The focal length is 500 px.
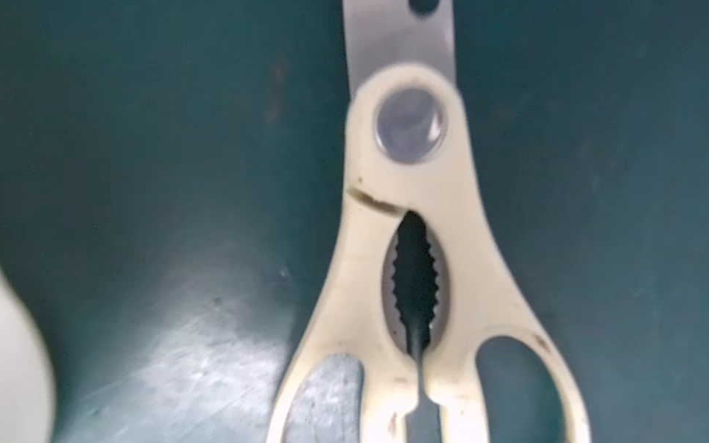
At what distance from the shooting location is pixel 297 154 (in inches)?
4.75

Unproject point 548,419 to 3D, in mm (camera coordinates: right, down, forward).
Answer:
(55, 54, 143)

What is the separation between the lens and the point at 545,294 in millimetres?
135

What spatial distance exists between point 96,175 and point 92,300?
3.0 cm

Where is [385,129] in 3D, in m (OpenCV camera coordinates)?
(0.007, -0.019, 0.113)

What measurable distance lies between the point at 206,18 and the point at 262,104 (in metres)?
0.021

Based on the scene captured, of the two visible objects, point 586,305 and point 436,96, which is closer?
point 436,96

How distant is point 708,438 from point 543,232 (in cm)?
8.3

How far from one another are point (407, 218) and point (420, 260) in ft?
0.037

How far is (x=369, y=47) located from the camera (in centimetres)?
11.8

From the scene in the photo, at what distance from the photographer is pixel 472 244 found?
0.397 ft

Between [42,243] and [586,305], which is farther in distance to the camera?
[586,305]

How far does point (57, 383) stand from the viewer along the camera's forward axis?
12.3 centimetres

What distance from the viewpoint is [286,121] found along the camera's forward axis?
0.391ft

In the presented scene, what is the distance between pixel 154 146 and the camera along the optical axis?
0.381 ft

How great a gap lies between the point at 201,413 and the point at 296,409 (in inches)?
1.03

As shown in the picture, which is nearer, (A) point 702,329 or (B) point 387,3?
(B) point 387,3

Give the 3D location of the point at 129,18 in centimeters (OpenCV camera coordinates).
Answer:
(-5.0, -4.2, 11.1)

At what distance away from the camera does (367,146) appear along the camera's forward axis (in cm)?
11.3

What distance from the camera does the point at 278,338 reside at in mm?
129

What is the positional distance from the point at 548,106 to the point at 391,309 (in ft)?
0.196
